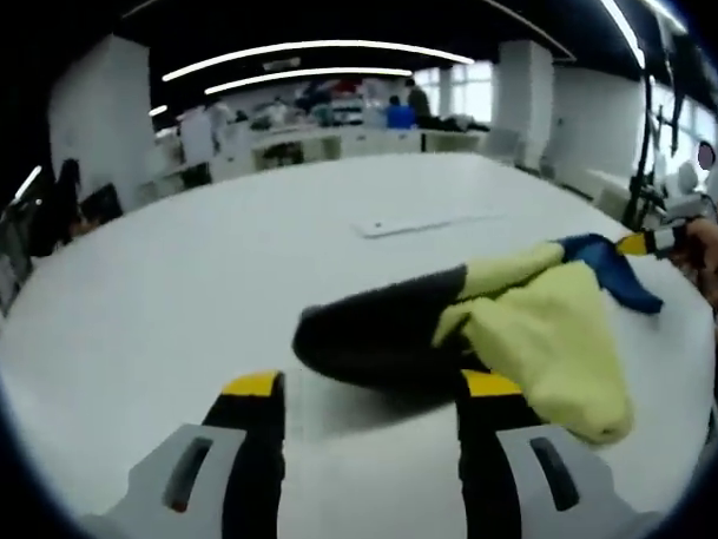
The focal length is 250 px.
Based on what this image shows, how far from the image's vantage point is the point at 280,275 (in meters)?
0.29

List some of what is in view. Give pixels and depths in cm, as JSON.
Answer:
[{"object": "white table", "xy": [217, 287], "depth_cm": 27.6}]

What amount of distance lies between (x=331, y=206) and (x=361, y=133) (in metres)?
1.87

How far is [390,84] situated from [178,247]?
6.37 meters

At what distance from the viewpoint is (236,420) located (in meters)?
0.07

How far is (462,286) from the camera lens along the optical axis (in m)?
0.16

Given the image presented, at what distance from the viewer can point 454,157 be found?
902 millimetres

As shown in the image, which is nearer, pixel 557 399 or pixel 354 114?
pixel 557 399

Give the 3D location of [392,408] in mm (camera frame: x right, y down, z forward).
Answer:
(22, 98, 156)

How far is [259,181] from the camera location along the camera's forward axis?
0.69 m

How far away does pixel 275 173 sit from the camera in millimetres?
748

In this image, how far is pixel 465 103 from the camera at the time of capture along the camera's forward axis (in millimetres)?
4300

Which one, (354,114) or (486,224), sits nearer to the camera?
(486,224)

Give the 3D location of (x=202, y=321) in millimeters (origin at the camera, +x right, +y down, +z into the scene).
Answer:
(-169, 56, 228)

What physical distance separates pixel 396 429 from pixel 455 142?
304.0 centimetres

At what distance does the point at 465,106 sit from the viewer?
433.7 centimetres

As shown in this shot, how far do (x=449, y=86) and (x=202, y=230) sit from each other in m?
6.35

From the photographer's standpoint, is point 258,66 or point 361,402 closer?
point 361,402
